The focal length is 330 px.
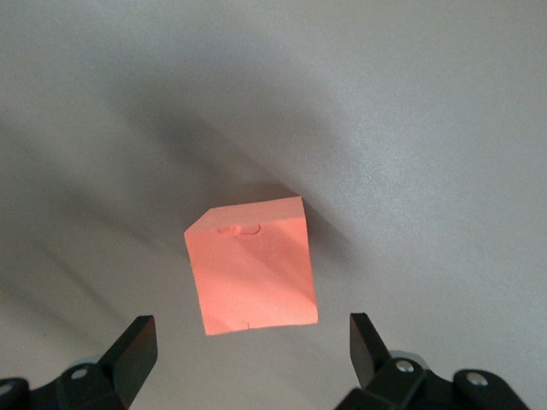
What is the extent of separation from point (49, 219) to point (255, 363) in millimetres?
184

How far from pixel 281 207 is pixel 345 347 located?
0.122m

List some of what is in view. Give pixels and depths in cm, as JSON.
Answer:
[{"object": "block", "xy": [253, 268], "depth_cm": 16.7}]

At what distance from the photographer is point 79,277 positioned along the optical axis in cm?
24.3

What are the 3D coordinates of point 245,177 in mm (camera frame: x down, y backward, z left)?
(-19, -221, 20)

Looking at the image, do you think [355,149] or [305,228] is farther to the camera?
[355,149]

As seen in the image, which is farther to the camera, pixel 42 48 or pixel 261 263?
pixel 42 48

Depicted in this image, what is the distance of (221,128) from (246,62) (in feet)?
0.144

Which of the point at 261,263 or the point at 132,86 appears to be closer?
the point at 261,263

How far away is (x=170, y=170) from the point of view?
0.733 ft

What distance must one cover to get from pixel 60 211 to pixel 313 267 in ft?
0.605

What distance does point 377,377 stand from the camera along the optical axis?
10.4 cm

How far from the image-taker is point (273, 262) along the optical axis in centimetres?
16.6

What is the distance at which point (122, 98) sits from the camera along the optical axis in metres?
0.216

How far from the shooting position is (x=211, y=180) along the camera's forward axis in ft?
0.733

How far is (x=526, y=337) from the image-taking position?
23.1 cm

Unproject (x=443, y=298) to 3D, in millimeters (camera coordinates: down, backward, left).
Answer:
(64, -229, -117)

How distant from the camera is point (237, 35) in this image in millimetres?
204
